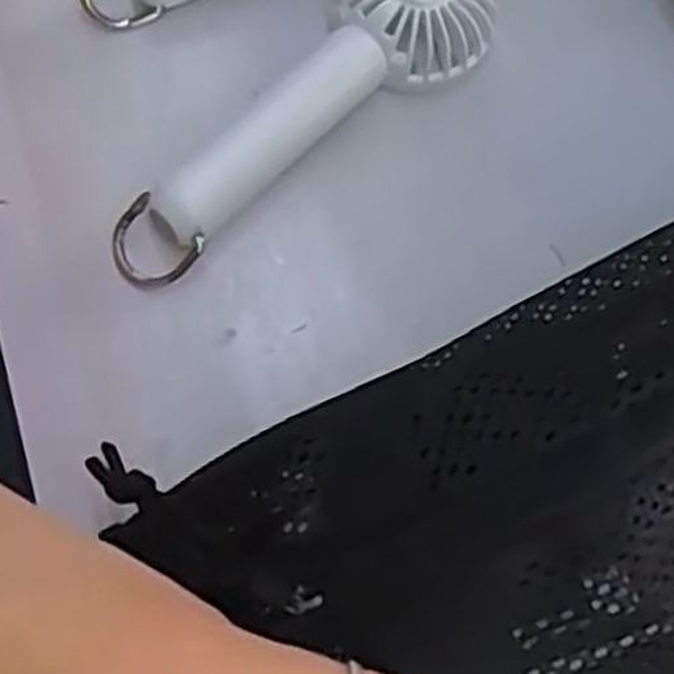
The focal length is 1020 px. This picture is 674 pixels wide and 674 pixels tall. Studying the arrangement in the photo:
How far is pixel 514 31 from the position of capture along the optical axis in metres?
0.368

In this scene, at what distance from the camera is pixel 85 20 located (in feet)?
1.192

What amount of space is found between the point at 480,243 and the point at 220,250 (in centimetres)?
9.2

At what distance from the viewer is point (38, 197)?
1.130 ft

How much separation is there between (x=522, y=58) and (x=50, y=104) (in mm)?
172

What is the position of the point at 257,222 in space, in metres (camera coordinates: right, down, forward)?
(-0.026, -0.038, 0.331)

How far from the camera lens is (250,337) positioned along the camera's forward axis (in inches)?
13.04

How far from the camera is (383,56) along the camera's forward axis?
13.42 inches

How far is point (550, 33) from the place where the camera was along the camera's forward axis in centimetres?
37.2

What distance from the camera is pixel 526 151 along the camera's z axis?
365 mm

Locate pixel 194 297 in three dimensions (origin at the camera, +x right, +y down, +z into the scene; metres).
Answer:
(-0.046, -0.013, 0.330)

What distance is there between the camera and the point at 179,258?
1.081 ft

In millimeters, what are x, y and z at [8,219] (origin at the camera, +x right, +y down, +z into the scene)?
(-111, -40, 340)

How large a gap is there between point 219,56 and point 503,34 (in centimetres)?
10.4

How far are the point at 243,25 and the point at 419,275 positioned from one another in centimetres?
11.3

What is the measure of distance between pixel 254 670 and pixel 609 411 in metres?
0.113

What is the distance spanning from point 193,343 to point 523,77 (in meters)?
0.155

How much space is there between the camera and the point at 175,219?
32.3 cm
